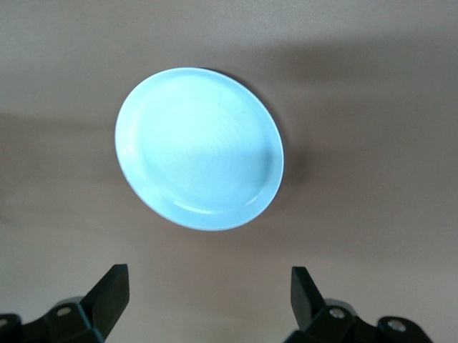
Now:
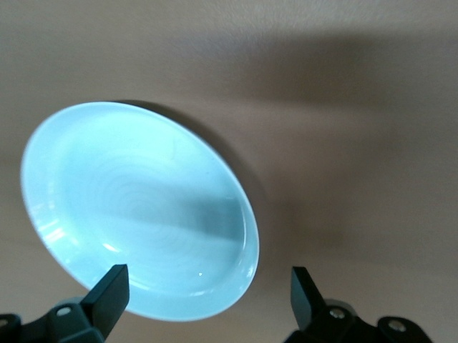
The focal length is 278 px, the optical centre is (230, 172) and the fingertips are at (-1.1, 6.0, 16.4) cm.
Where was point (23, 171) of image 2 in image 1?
[116, 128]
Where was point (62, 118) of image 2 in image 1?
[145, 83]
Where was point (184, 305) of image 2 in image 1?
[229, 217]
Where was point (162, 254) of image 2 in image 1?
[212, 181]
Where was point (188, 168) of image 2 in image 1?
[230, 110]
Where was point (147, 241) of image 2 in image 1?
[201, 172]
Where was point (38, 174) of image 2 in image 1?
[124, 127]
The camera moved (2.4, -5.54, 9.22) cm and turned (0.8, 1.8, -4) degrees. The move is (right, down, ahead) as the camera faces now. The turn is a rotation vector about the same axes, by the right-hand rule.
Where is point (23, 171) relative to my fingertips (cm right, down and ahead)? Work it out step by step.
In image 1: (116, 128)
Lens distortion: small
Without the rotation = (116, 128) rotated by (-0.8, -1.8, 4) degrees = (109, 123)
Disparity in x = 109 - 23 = 86 px
Pixels from centre = 109 - 230 = -121 px
Depth = (focal length * move right - pixels from centre * move ahead) / disparity = (278 * 2.4 - (-121) * 9.22) / 86 = (667.2 - (-1115.62)) / 86 = 1782.82 / 86 = 20.7 cm
Right of the camera ≈ -15.7 cm
Down from the camera ≈ -0.1 cm
Offset = (right, down, depth) - fingertips = (-15.7, -0.1, 20.7) - (-1.1, 6.0, 16.4) = (-14.6, -6.1, 4.3) cm
Would the fingertips close on that exact spot? no
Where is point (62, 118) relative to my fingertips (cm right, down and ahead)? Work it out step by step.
In image 1: (145, 83)
Lens distortion: small
Without the rotation = (145, 83) rotated by (-0.8, -1.8, 4) degrees = (142, 80)
Disparity in x = 142 - 62 = 80 px
Pixels from centre = 142 - 230 = -88 px
Depth = (focal length * move right - pixels from centre * move ahead) / disparity = (278 * 2.4 - (-88) * 9.22) / 80 = (667.2 - (-811.36)) / 80 = 1478.56 / 80 = 18.5 cm
Right of the camera ≈ -11.3 cm
Down from the camera ≈ -3.7 cm
Offset = (right, down, depth) - fingertips = (-11.3, -3.7, 18.5) - (-1.1, 6.0, 16.4) = (-10.2, -9.7, 2.1) cm
Would the fingertips close on that exact spot? no
